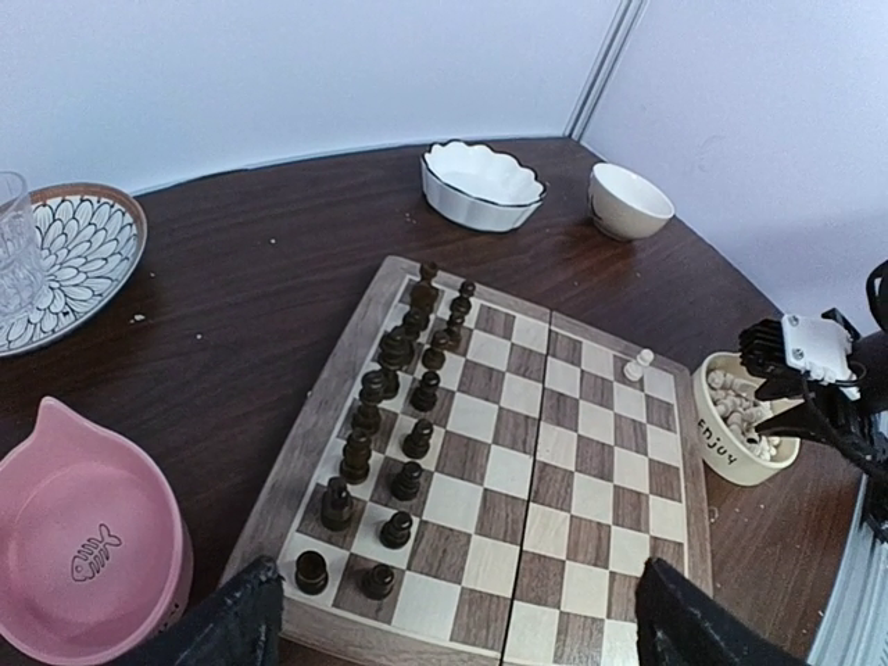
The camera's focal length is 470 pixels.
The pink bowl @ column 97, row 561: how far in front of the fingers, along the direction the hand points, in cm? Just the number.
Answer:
5.2
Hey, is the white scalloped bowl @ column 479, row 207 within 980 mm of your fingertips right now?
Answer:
Yes
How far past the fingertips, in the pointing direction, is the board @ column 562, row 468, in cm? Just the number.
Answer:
16.6
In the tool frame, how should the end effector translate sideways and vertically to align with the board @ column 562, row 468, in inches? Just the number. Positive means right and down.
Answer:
2.5, 4.0
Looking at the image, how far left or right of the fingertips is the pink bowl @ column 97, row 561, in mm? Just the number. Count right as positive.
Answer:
-192
